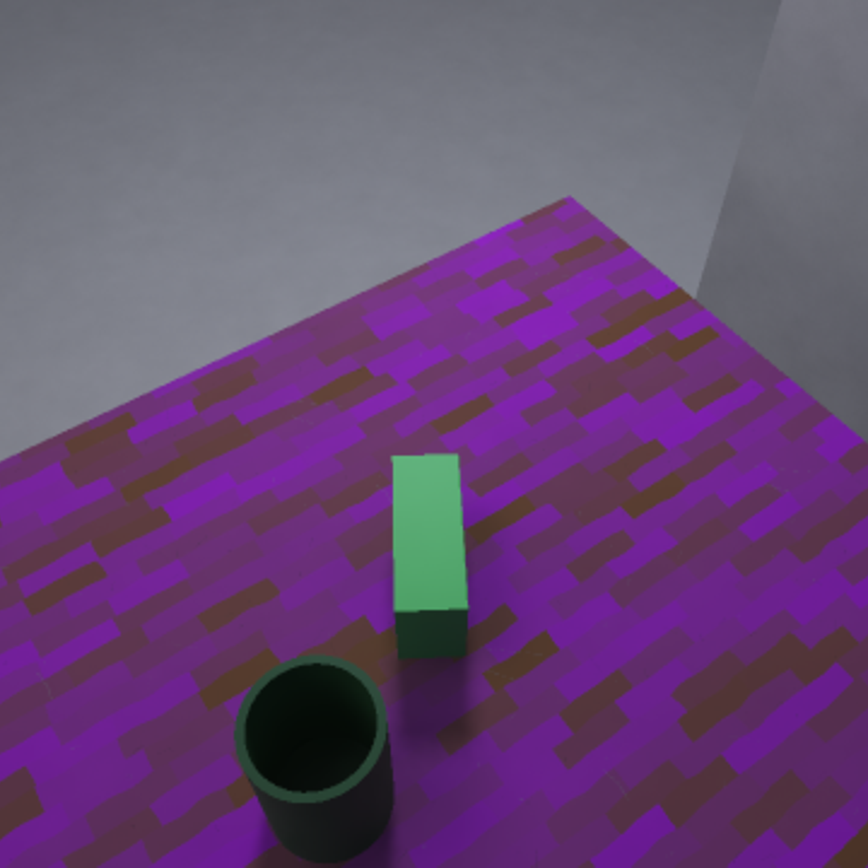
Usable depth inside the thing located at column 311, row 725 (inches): 3.4 inches
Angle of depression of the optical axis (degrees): 52 deg
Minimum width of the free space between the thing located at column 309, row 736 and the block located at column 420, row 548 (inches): 1.9 inches
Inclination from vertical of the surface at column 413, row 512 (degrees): 90 deg
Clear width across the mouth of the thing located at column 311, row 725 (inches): 2.2 inches
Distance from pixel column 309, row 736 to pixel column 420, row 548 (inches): 4.3 inches
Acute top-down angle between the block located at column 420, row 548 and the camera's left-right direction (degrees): 88 deg
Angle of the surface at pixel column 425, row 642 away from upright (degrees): 0 deg
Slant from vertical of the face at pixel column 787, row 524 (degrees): 90 deg
